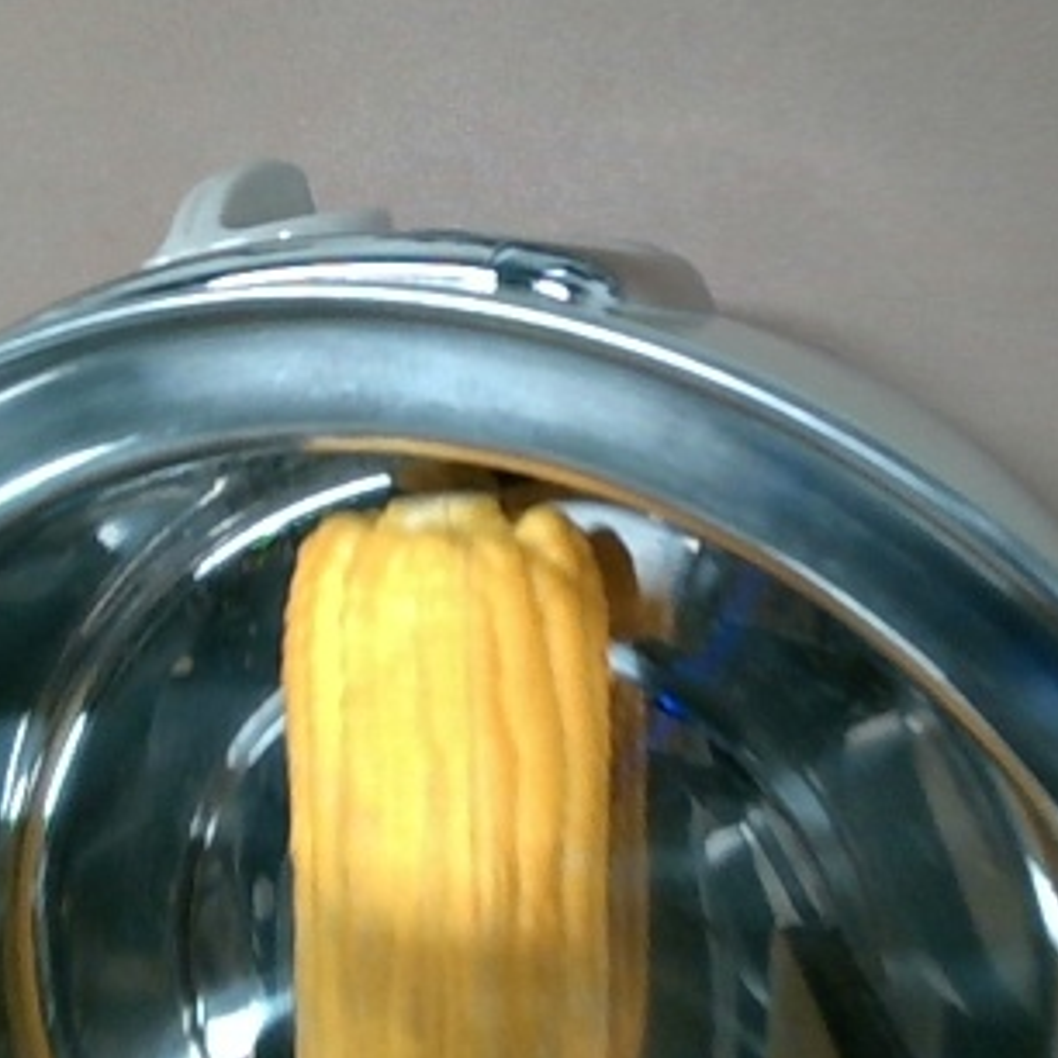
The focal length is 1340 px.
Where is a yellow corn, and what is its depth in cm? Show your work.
Pixel: (454, 845)
Edge pixels: (288, 892), (648, 892)
Size in the image = 648 - 288 = 360 px
Physical size ≈ 4.6 cm
Depth = focal length * physical size / size in the image = 1340 * 4.6 / 360 = 17.1 cm
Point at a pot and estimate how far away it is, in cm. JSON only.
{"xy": [402, 340], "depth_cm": 14.6}
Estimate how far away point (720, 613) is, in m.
0.193
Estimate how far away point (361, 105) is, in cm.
28.6
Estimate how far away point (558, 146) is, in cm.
27.5
